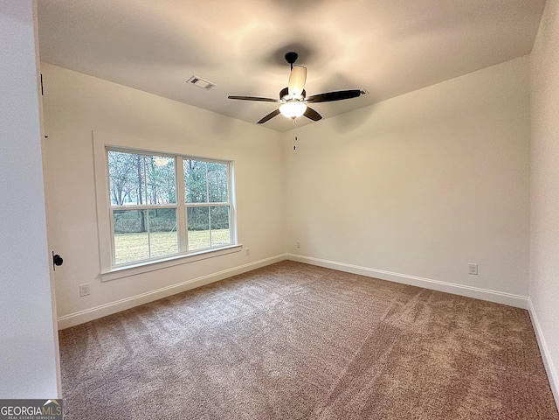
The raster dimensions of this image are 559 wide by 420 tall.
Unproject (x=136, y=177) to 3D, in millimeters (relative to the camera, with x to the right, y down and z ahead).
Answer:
(-1862, -427, 2967)

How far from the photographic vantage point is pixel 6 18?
30.5 inches

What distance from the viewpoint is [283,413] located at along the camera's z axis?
4.51 ft

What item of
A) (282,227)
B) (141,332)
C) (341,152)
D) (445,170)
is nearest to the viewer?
(141,332)

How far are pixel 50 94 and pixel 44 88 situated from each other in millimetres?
57

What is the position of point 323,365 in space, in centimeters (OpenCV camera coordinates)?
(34, 120, 177)

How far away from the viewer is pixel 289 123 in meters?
4.27

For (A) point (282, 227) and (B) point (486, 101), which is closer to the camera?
(B) point (486, 101)

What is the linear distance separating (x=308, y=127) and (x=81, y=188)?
3.60 metres

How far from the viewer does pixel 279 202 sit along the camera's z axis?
482 centimetres

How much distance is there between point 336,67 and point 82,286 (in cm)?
369

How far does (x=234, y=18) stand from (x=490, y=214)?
3.38 metres

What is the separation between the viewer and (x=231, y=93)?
9.97 feet

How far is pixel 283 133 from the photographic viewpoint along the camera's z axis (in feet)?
15.8

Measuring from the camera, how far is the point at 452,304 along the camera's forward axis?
8.86 ft

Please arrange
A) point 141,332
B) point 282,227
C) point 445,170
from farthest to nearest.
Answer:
point 282,227
point 445,170
point 141,332

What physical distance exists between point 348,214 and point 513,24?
272 cm

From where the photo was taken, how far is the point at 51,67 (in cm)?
229

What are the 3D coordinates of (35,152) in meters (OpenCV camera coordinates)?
(-0.89, -0.21, 0.83)

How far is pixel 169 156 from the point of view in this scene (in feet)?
10.6

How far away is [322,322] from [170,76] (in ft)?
10.5

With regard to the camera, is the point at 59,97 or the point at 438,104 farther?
the point at 438,104

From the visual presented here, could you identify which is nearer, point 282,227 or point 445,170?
point 445,170
